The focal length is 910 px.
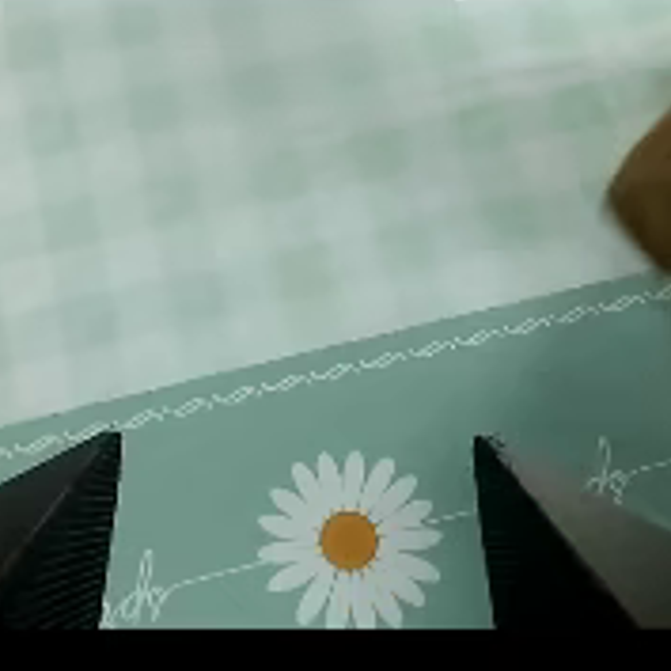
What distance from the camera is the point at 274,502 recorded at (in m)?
0.60

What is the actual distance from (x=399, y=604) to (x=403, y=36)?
42.0cm

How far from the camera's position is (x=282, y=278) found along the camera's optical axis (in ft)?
2.12

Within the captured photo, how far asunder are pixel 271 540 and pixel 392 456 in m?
0.10

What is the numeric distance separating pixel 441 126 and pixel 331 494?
284mm

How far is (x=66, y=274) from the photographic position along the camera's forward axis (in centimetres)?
64.4

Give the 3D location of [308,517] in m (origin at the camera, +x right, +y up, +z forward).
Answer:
(-0.017, -0.120, 0.600)

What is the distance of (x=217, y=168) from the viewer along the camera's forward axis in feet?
2.19

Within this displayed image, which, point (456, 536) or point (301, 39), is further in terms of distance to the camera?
point (301, 39)

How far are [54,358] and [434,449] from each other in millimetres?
268

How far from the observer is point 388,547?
23.44 inches

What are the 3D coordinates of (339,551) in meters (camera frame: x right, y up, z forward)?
(0.002, -0.141, 0.594)

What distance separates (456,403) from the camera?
624 millimetres

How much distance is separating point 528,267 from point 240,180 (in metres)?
0.22

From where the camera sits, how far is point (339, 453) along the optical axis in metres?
0.61

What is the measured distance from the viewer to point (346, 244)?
654 mm

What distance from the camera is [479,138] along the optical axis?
67.8cm

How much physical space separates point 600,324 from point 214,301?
271mm

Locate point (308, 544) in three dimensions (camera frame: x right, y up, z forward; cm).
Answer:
(-1.7, -13.6, 59.5)
